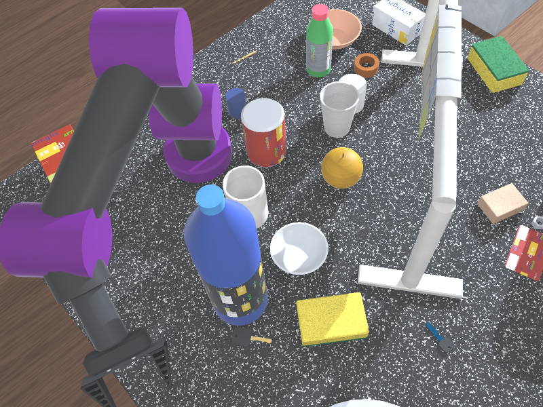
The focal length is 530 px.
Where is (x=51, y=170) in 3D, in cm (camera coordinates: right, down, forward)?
(-37.5, -5.6, 90.2)

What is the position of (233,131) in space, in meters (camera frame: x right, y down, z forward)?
(-0.073, -0.137, 1.011)

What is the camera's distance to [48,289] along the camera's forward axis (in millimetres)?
1518

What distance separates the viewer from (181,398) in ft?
2.512

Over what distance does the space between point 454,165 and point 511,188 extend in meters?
0.308

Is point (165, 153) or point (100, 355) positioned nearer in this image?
point (100, 355)

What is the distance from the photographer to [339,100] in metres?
0.976

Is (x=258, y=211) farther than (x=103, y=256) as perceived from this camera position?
Yes

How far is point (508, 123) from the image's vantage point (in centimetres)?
98.6

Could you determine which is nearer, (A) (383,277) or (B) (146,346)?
(B) (146,346)

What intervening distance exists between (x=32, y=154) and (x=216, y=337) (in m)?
1.260

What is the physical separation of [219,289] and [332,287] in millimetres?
222

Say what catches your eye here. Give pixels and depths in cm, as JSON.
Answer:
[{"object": "cylinder", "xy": [235, 102], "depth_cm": 98.8}, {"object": "box", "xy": [398, 20], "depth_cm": 107.3}, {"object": "sponge", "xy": [497, 64], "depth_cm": 100.9}, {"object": "key", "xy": [442, 340], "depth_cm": 78.3}]

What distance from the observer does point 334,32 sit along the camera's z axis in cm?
112.8

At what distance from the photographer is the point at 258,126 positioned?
34.40 inches

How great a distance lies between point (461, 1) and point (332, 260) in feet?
4.896

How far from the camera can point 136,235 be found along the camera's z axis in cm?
90.7

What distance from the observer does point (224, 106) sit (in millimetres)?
1045
